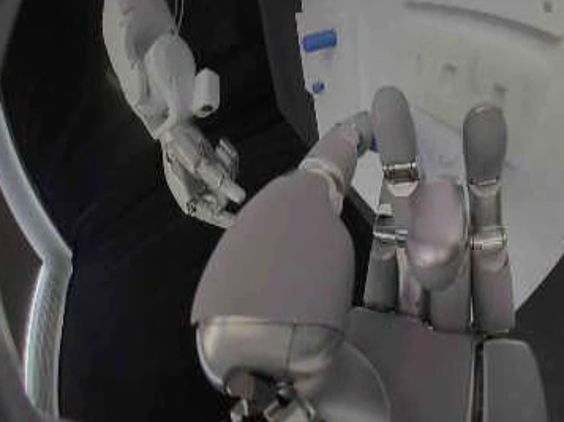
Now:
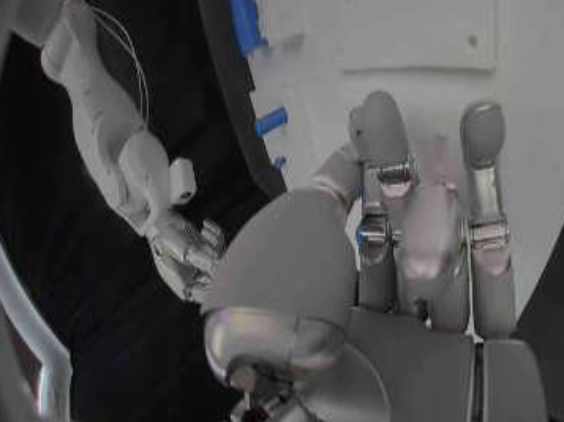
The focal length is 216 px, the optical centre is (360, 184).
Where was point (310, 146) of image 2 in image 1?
[355, 74]
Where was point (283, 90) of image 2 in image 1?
[336, 14]
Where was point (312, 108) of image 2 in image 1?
[366, 35]
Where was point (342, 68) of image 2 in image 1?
[409, 0]
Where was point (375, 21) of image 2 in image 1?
out of view
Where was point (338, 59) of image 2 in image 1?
out of view
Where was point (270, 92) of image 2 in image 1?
[320, 14]
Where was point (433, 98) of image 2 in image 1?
[500, 51]
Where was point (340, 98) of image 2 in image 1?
[400, 30]
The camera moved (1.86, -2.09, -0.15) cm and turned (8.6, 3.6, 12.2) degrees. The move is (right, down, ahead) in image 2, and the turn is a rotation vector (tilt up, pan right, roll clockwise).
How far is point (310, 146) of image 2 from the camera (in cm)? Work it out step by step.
Match in image 1: (355, 74)
Lens distortion: too large to triangulate
Depth by eye ≈ 22.0 cm
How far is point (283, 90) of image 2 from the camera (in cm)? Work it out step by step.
Match in image 1: (336, 14)
Lens distortion: too large to triangulate
Depth by eye ≈ 21.3 cm
